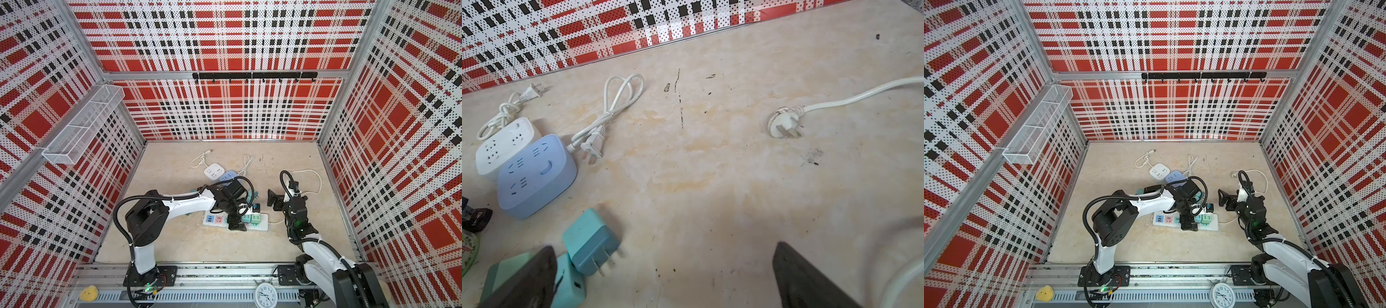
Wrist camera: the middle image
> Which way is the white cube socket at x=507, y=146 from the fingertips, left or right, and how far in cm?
24.6 to the left
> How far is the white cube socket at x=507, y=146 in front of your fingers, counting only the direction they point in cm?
24.8
